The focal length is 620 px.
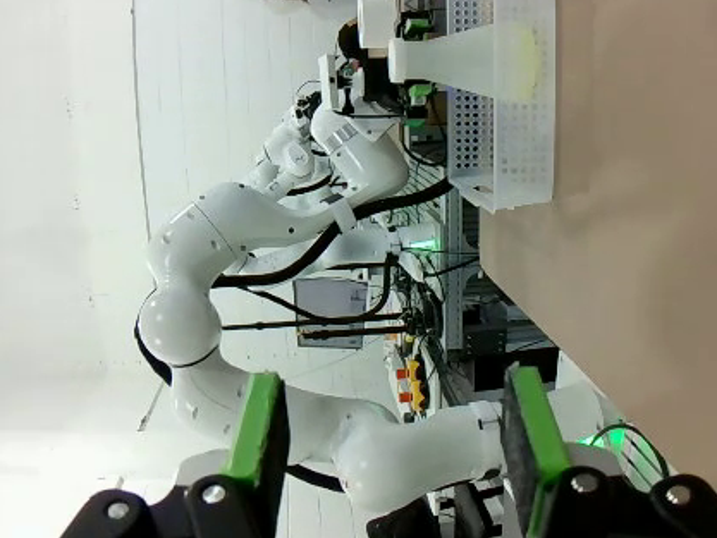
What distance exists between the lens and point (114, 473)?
3599mm

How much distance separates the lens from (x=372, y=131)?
85.0 cm

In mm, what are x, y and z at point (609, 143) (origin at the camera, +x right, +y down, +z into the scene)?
(233, -115, 537)

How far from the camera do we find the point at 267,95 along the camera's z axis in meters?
4.203

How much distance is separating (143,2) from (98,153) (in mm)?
1097

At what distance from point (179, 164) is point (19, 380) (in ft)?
7.166

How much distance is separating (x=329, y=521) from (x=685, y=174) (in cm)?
337.8

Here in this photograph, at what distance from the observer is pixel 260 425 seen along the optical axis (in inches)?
5.24

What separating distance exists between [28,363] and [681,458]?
16.129 ft

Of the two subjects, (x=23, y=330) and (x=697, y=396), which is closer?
(x=697, y=396)

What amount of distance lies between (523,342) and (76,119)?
11.238 ft

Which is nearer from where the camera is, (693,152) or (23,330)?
(693,152)

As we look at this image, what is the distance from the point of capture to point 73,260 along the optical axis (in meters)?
4.245

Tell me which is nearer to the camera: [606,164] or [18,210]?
[606,164]

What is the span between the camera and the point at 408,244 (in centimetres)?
194.9

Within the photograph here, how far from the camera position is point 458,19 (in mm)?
781

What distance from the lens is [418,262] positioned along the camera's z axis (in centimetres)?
192.9

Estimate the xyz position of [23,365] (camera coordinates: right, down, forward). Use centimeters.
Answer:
(-264.3, 78.9, 439.9)

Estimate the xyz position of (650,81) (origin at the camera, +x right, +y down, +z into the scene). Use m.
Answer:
(0.239, -0.151, 0.454)

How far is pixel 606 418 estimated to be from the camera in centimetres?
82.0

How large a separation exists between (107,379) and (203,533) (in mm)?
4991

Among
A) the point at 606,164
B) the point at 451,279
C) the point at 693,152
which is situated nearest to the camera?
the point at 693,152

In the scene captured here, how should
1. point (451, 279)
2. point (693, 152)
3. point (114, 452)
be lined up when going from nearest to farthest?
point (693, 152) → point (451, 279) → point (114, 452)
